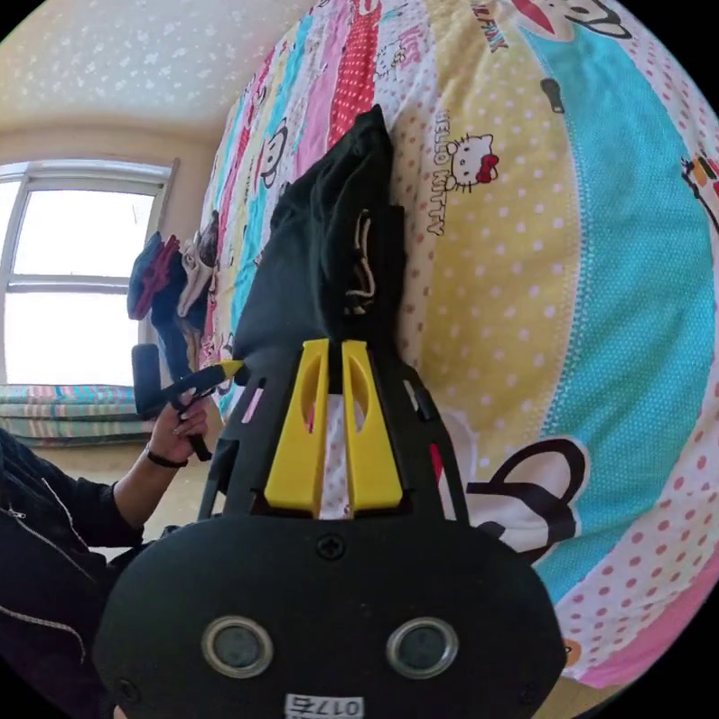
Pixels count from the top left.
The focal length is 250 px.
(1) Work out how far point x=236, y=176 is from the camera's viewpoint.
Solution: 62.0 cm
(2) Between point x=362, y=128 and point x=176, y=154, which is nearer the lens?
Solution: point x=362, y=128
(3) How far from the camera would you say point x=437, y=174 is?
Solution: 16.7 cm
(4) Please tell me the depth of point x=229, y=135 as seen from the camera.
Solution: 83.1 cm
